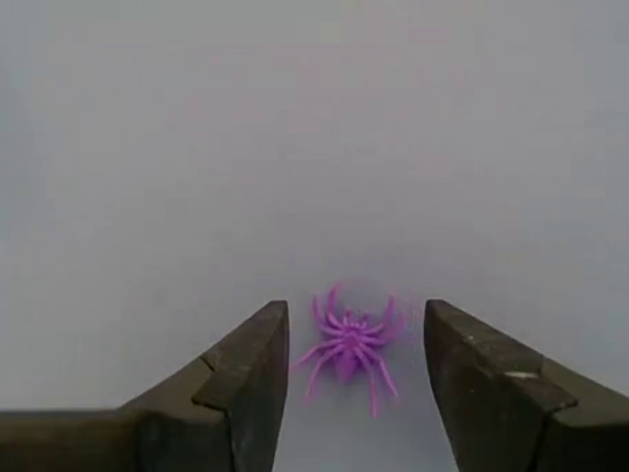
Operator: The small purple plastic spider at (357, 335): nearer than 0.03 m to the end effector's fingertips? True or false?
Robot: true
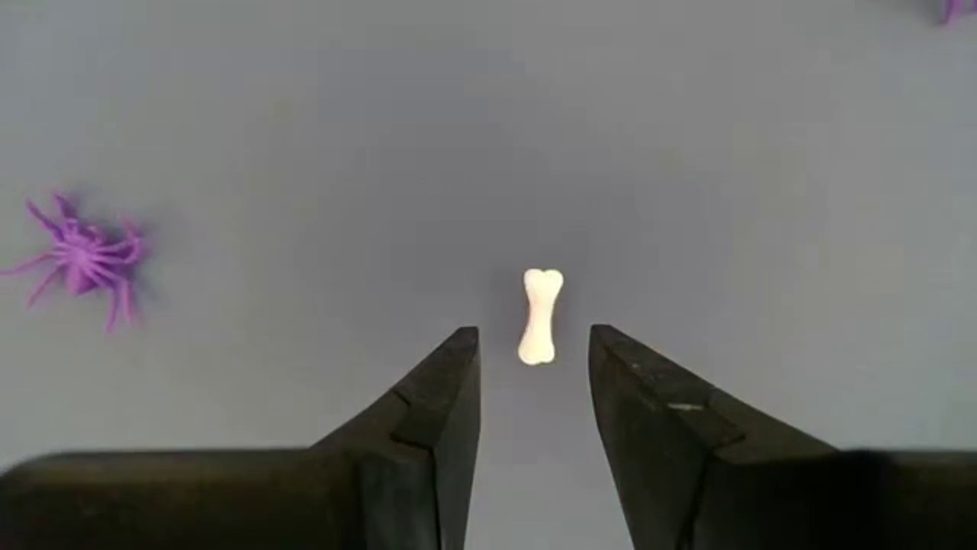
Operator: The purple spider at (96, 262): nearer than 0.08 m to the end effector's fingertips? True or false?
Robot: false
